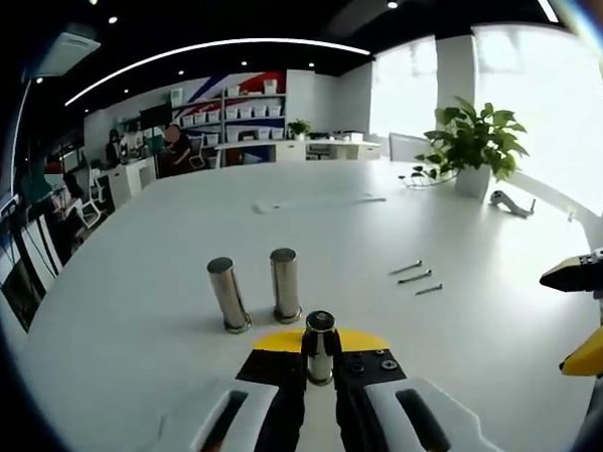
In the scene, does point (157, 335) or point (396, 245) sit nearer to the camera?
point (157, 335)

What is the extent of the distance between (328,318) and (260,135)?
17.244 ft

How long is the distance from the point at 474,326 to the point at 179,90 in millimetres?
6137

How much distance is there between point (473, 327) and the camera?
14.0 centimetres

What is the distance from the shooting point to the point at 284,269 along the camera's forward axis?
0.491 feet

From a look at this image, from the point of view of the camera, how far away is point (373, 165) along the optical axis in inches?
38.18

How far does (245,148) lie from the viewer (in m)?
4.663

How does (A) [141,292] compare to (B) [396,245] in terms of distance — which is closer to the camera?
(A) [141,292]

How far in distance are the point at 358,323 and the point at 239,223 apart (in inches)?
10.32

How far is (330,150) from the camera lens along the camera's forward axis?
12.098 feet

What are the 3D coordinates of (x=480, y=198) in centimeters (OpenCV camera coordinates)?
(63.7, -10.8, 55.8)

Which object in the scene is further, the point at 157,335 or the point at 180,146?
the point at 180,146

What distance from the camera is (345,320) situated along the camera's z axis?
172mm

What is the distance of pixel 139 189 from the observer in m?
2.635

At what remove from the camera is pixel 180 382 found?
0.355ft

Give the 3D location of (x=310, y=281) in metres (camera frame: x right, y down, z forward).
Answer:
(0.009, 0.059, 0.223)

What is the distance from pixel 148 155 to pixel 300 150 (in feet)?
8.916

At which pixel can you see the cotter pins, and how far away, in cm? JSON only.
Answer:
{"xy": [414, 279], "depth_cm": 21.7}
